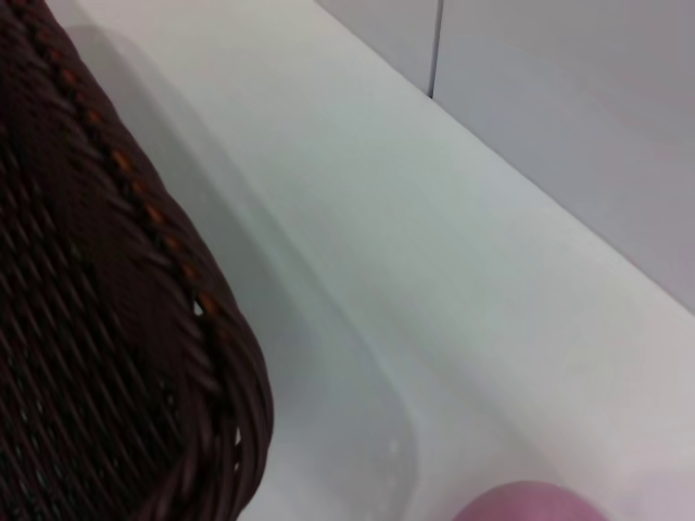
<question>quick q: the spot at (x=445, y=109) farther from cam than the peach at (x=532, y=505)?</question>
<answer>yes</answer>
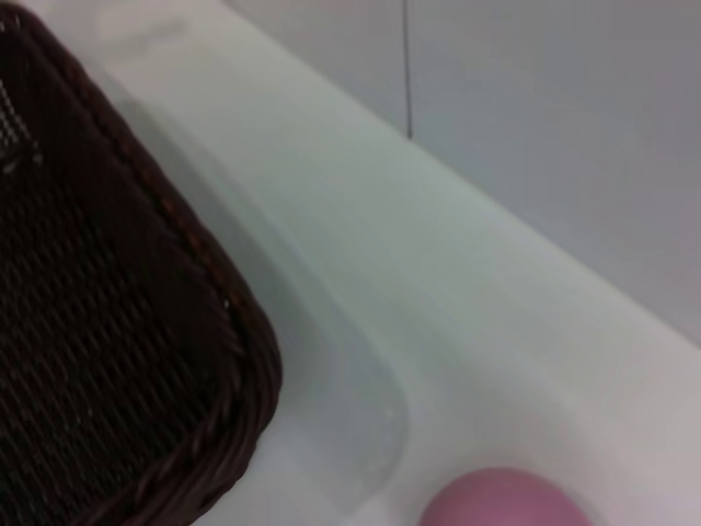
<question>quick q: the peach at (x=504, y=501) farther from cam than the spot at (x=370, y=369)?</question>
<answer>no</answer>
